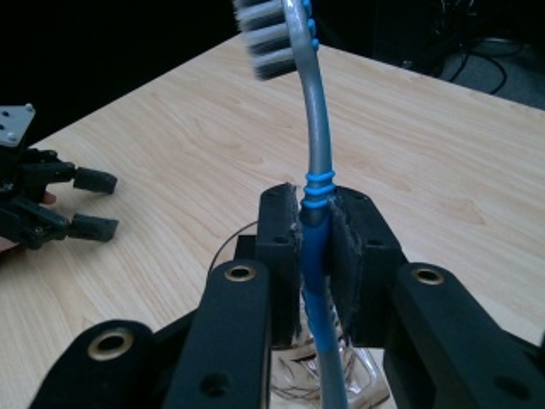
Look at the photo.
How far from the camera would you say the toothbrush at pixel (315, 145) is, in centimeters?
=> 9.2 centimeters.
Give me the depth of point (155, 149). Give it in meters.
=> 0.455 meters.
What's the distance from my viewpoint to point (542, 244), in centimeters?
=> 27.7 centimeters.
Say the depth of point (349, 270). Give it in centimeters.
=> 8.1 centimeters.
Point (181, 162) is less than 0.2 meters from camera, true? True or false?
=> False.
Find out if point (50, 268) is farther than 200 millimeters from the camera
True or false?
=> True.
